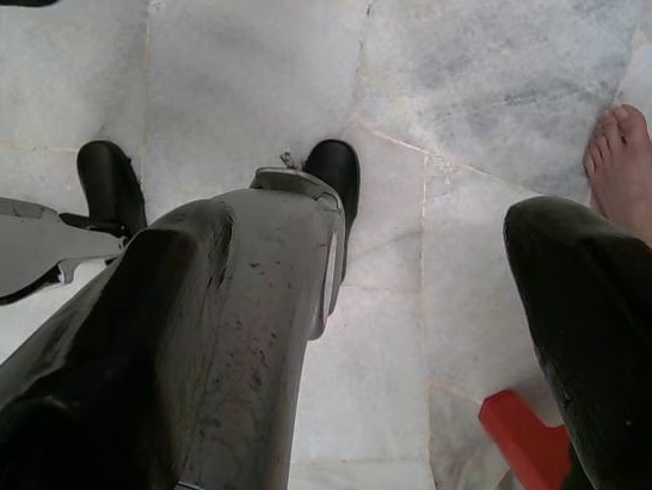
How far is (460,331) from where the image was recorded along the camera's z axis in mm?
636

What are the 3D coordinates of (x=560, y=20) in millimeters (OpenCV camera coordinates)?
(286, -273, 581)

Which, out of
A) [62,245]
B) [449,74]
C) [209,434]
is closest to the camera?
[209,434]

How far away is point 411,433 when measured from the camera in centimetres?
66.0

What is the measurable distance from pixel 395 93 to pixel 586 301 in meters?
0.554

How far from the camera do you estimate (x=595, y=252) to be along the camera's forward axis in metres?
0.069

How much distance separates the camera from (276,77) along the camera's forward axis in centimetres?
59.0

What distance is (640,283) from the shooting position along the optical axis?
0.063m

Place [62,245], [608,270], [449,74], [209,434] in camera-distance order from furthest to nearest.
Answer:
[449,74], [62,245], [209,434], [608,270]

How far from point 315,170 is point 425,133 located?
144 mm

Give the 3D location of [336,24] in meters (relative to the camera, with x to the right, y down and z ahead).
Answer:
(0.013, -0.269, 0.581)

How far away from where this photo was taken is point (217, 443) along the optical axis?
0.306ft

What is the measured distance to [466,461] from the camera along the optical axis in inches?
26.08

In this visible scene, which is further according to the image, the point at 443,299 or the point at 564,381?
the point at 443,299

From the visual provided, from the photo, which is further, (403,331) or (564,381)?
(403,331)

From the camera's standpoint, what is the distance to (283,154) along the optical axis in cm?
60.2

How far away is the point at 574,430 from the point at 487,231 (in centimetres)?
56.3

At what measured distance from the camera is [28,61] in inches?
23.48

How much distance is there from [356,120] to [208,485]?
54.6 centimetres

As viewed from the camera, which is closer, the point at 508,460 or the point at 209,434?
the point at 209,434

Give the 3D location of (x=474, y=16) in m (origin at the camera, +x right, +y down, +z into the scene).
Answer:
(0.181, -0.278, 0.579)

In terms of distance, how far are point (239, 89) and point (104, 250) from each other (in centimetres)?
25.0

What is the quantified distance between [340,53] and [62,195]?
40.1 cm
